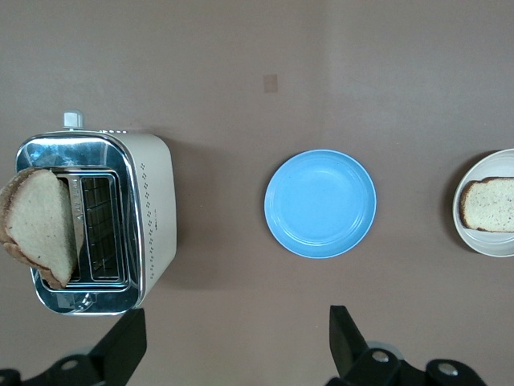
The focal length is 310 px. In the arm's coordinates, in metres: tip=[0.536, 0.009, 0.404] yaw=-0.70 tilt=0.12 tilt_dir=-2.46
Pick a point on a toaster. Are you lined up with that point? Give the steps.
Toaster: at (116, 172)
Spot straight below the gripper: (258, 184)
Offset right in the picture ≈ -0.170 m
Offset up in the picture ≈ 0.049 m
Picture right, in the arm's axes = (cos(yaw), sin(yaw)) = (cos(-0.70), sin(-0.70)) = (0.765, -0.644)
Picture up, in the arm's axes = (-sin(yaw), cos(yaw)) = (0.644, 0.765)
Move = offset right · picture right + offset up · picture up = -0.170 · (0.765, -0.644) + 0.049 · (0.644, 0.765) = (-0.098, 0.147) m
New position = tip + move = (0.536, 0.009) + (-0.098, 0.147) = (0.438, 0.156) m
Distance to move = √((-0.098)² + 0.147²) = 0.177 m
Lined up (within 0.02 m)? 0.177 ≥ 0.02, so no
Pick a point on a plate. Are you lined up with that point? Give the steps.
Plate: at (320, 200)
Spot straight below the gripper: (258, 184)
Offset right in the picture ≈ 0.112 m
Offset up in the picture ≈ -0.032 m
Picture right, in the arm's axes = (cos(yaw), sin(yaw)) = (cos(-0.70), sin(-0.70)) = (0.765, -0.644)
Picture up, in the arm's axes = (-sin(yaw), cos(yaw)) = (0.644, 0.765)
Move = offset right · picture right + offset up · picture up = 0.112 · (0.765, -0.644) + (-0.032) · (0.644, 0.765) = (0.065, -0.097) m
New position = tip + move = (0.536, 0.009) + (0.065, -0.097) = (0.601, -0.088) m
Distance to move = √(0.065² + (-0.097)²) = 0.117 m
Lined up (within 0.02 m)? 0.117 ≥ 0.02, so no
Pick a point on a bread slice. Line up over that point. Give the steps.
Bread slice: at (36, 220)
Spot straight below the gripper: (258, 184)
Offset right in the picture ≈ -0.251 m
Offset up in the picture ≈ -0.001 m
Picture right, in the arm's axes = (cos(yaw), sin(yaw)) = (cos(-0.70), sin(-0.70)) = (0.765, -0.644)
Picture up, in the arm's axes = (-sin(yaw), cos(yaw)) = (0.644, 0.765)
Move = offset right · picture right + offset up · picture up = -0.251 · (0.765, -0.644) + (-0.001) · (0.644, 0.765) = (-0.193, 0.161) m
New position = tip + move = (0.536, 0.009) + (-0.193, 0.161) = (0.343, 0.170) m
Distance to move = √((-0.193)² + 0.161²) = 0.251 m
Lined up before moving (within 0.02 m)? 0.251 ≥ 0.02, so no
